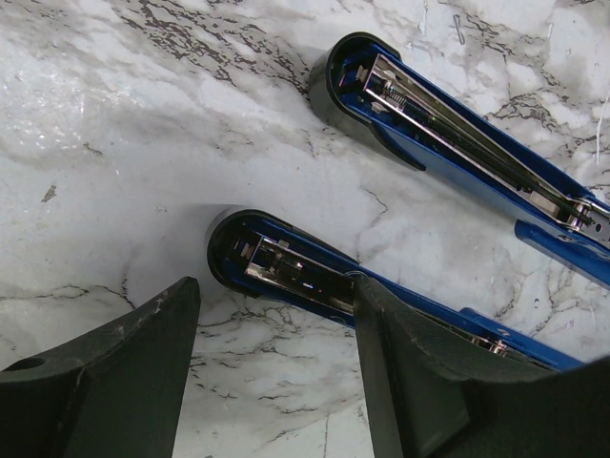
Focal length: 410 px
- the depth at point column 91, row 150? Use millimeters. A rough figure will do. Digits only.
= 132
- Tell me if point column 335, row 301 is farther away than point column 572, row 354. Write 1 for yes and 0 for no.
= 0
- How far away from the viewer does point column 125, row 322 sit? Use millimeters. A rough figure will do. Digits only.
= 98
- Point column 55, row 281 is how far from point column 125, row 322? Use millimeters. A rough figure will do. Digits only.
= 55
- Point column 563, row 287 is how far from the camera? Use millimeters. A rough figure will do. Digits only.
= 240
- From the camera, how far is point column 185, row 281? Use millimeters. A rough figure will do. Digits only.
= 134
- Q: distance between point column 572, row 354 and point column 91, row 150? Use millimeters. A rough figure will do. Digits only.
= 285
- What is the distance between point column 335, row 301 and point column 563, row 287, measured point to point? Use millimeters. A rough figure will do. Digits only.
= 165
